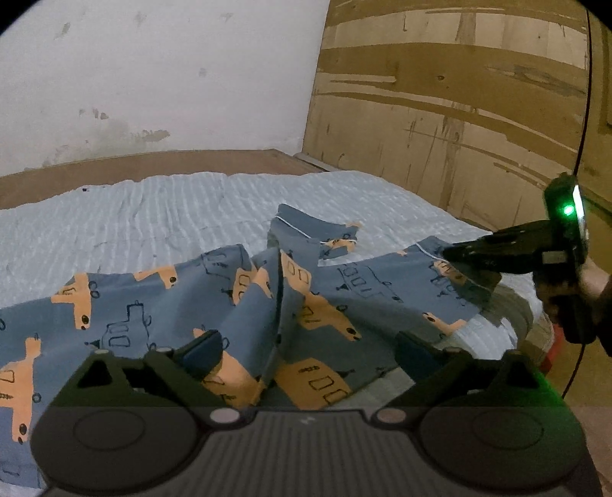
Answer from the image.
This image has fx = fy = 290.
point <417, 75> distance from lens	770 millimetres
the pants located at <161, 306> range from camera	208 millimetres
more distant of point <166, 225> / point <378, 294>	point <166, 225>
point <418, 137> range from camera	837 millimetres
farther from lens, point <512, 288> or point <353, 108>	point <353, 108>
depth to point <401, 324>	231 millimetres
